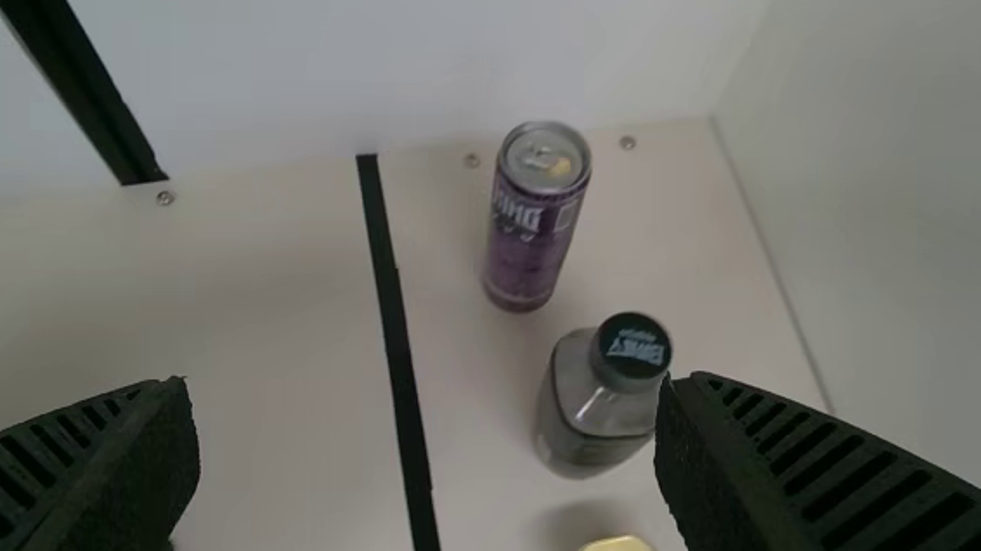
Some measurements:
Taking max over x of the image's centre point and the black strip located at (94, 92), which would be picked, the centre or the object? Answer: the centre
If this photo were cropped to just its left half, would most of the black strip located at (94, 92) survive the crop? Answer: yes
